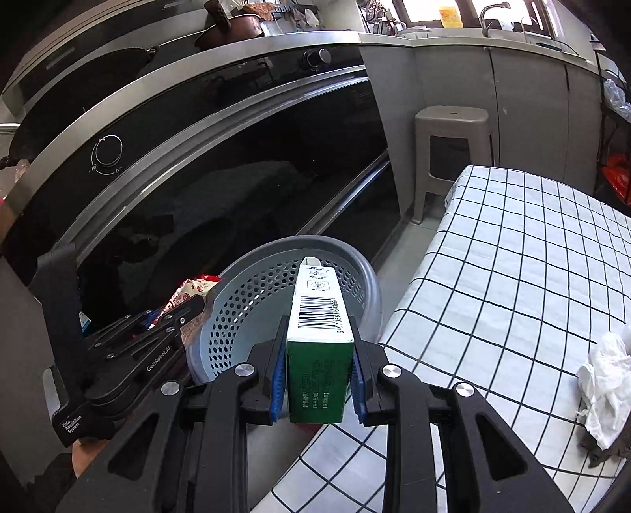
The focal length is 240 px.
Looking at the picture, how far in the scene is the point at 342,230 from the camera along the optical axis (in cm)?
63.9

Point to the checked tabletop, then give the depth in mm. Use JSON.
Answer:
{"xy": [512, 276], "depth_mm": 220}

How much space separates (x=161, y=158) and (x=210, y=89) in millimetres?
135

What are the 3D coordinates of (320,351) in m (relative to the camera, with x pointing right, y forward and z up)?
(0.001, 0.088, -0.031)

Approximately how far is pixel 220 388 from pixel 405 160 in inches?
36.94

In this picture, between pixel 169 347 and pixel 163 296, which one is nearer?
pixel 169 347

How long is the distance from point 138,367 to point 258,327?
0.327 m

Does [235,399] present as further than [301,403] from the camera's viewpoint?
No

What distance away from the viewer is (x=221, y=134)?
1.072 ft

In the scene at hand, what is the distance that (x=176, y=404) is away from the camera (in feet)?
0.184

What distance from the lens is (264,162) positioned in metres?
0.404

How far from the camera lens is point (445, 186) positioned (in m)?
0.794

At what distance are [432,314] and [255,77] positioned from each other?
46.1 centimetres

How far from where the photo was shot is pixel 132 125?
0.704 ft

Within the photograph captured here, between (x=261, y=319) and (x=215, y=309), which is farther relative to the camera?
(x=261, y=319)

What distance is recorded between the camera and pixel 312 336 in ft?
0.295

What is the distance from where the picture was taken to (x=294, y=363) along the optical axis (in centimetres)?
9.0

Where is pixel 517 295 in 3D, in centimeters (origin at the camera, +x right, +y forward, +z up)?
(22.5, 20.3, -2.9)
